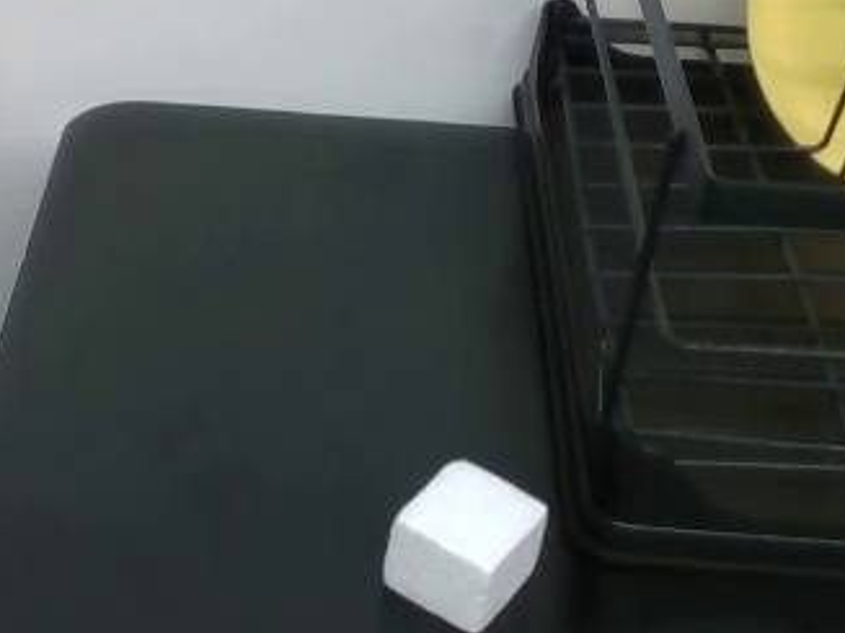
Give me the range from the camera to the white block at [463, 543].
That's 44.2 centimeters.
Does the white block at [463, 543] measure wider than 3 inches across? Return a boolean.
false
